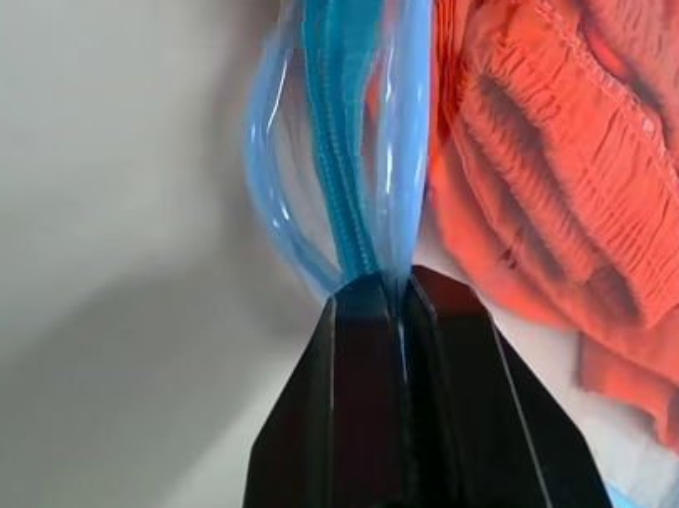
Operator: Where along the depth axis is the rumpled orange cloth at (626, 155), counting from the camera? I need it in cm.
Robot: Roughly 13.9 centimeters.
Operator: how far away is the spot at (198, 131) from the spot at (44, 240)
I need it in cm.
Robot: Roughly 3.7 centimeters.
